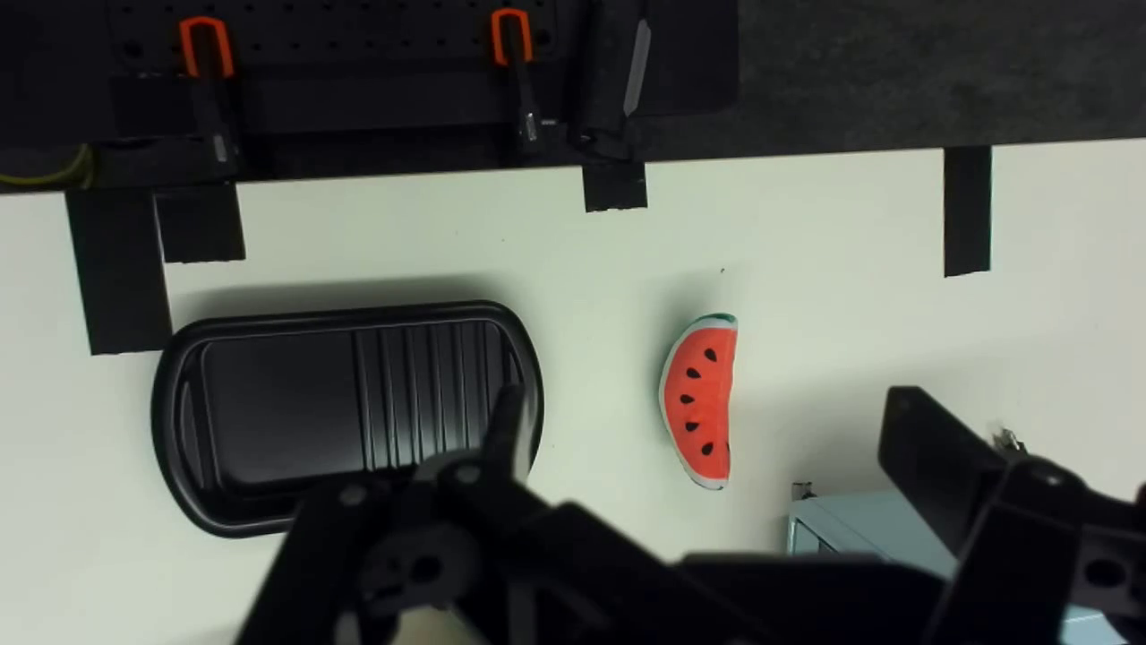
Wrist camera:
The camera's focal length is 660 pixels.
Operator: How big is the watermelon slice @ (698, 365) along its longest side, in inches? No need to be exact. Leave out the unit.
Robot: 5
Operator: Estimate the camera's range to the watermelon slice @ (698, 365). Use inches. No need to be exact. Leave out the unit.
Robot: 19
Operator: What is the Euclidean distance between the black tray @ (304, 397) and the watermelon slice @ (698, 365), in inches? No need to be exact. Leave out the unit.
Robot: 11
